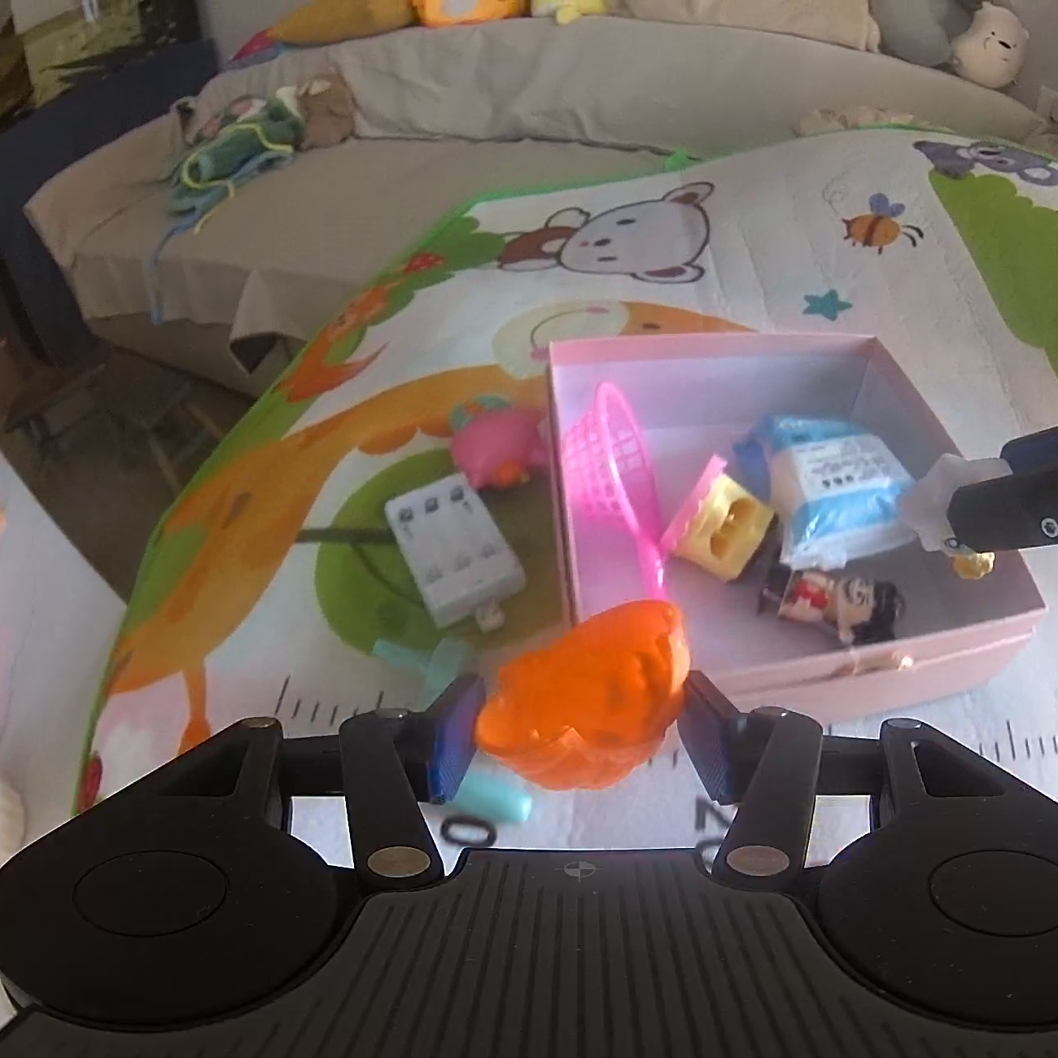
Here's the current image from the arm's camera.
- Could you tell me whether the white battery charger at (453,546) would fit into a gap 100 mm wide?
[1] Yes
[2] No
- [1]
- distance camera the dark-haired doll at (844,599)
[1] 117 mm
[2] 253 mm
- [2]
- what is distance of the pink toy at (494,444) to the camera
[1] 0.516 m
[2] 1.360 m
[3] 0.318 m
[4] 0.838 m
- [3]
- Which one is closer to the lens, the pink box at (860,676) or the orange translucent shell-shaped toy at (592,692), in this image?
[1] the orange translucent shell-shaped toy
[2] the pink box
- [1]
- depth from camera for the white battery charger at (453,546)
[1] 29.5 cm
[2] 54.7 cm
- [1]
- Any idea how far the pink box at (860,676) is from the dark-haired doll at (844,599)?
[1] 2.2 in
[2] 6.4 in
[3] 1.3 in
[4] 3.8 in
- [1]
